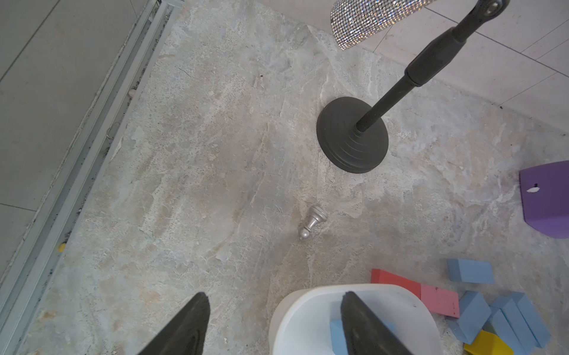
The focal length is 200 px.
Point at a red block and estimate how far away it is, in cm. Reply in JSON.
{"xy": [439, 300], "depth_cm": 24.4}
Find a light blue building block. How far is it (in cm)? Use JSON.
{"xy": [496, 326], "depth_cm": 25.4}
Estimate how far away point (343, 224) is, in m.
0.258
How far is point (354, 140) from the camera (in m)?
0.278
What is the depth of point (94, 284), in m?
0.183
